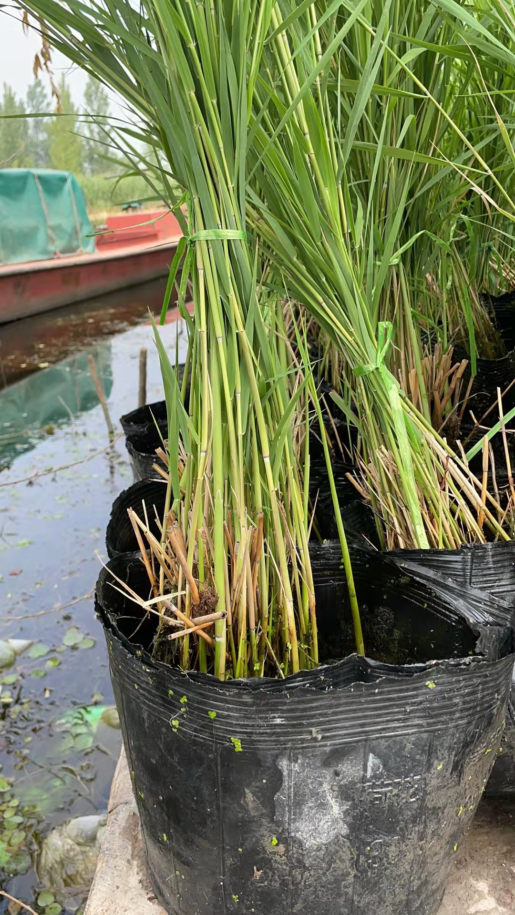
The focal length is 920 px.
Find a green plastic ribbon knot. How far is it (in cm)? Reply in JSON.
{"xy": [379, 351], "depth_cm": 94.4}
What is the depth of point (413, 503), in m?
0.98
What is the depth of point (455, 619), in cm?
92.7
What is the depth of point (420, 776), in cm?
84.7
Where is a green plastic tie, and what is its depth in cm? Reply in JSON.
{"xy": [397, 423], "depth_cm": 95.5}
